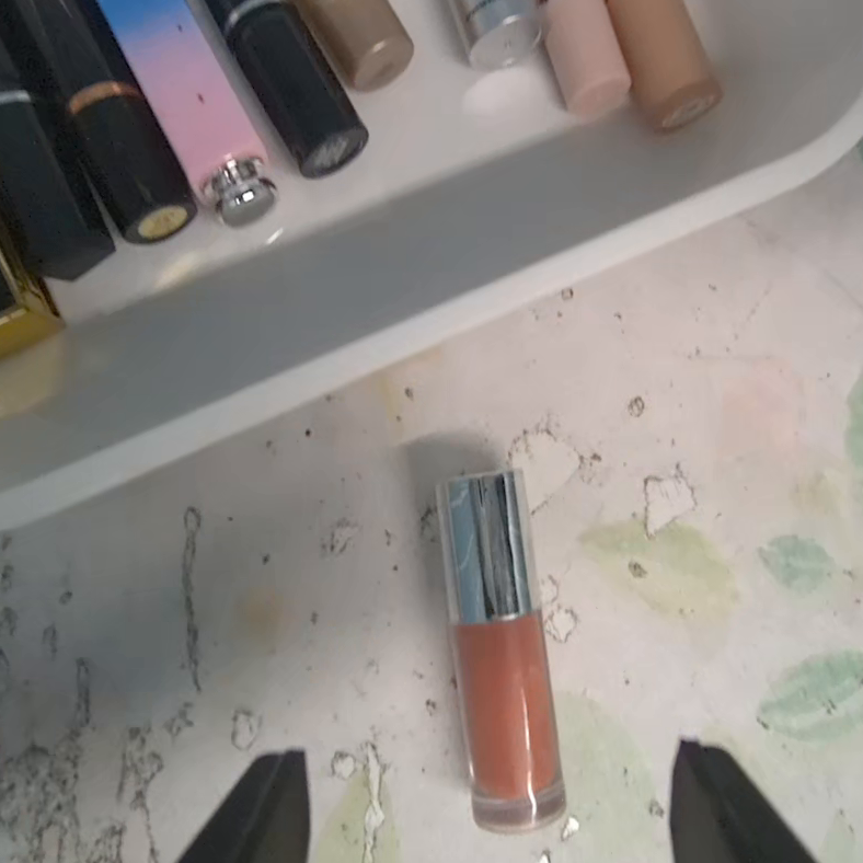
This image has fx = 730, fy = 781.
<question>Which side of the lipstick needs a block so the shiny black tube can't slide sideways into it, left or right, from the camera's view?</question>
<answer>left</answer>
<question>Would the shiny black tube appear on the left or right if this photo were shown unmirrored?</question>
<answer>left</answer>
<question>Scanning upward from the bottom edge of the image, which of the lipstick or the shiny black tube do you hit first?</question>
<answer>the lipstick</answer>
